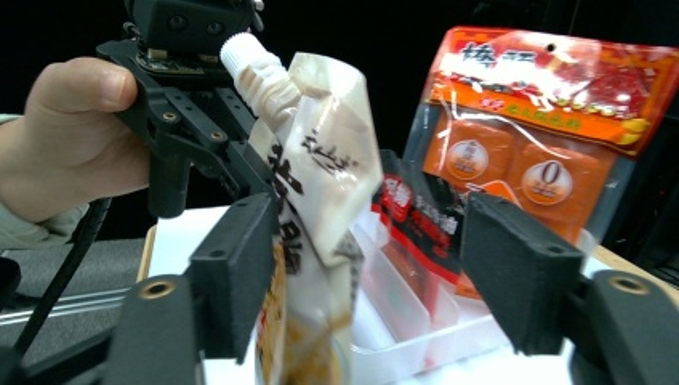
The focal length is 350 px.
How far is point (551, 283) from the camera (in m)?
0.069
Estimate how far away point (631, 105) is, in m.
0.280
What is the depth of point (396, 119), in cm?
133.2
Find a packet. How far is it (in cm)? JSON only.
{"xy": [540, 109], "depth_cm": 30.0}
